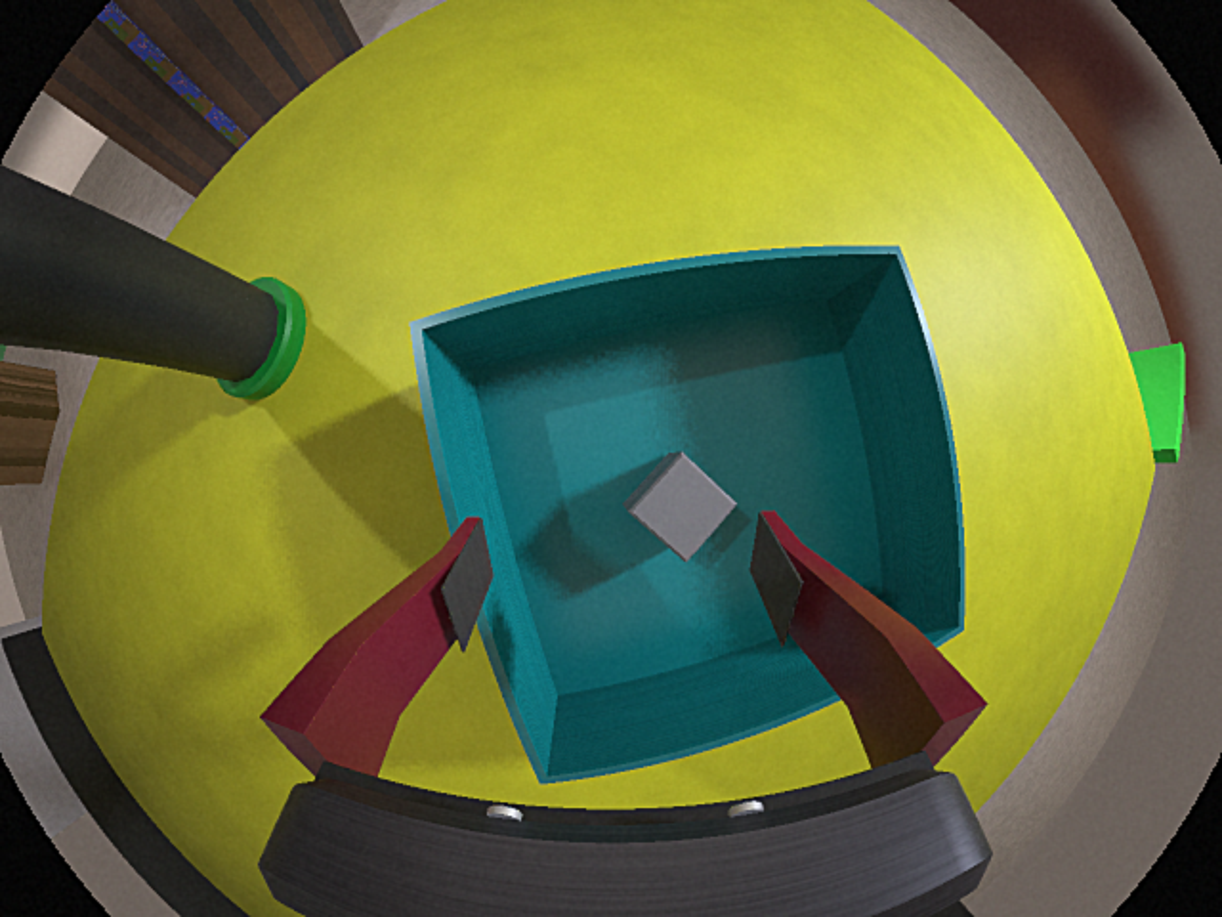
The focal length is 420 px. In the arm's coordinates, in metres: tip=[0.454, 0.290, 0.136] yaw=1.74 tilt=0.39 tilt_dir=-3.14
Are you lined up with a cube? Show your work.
Cube: pixel (680, 505)
Spot straight below the gripper: (608, 509)
Gap right in the image ≈ 0.033 m
Gap up in the image ≈ 0.005 m
Image right, in the arm's axes = (cos(yaw), sin(yaw)) = (cos(1.74), sin(1.74)) = (-0.168, 0.986)
Image up, in the arm's axes = (-sin(yaw), cos(yaw)) = (-0.986, -0.168)
Move = gap right × image right + gap up × image up = 0.033 × (-0.168, 0.986) + 0.005 × (-0.986, -0.168) = (-0.010, 0.032) m
New position = tip + move = (0.454, 0.290) + (-0.010, 0.032) = (0.444, 0.322) m
Distance to move = √((-0.010)² + 0.032²) = 0.034 m
Lined up (within 0.02 m)? 0.034 ≥ 0.02, so no
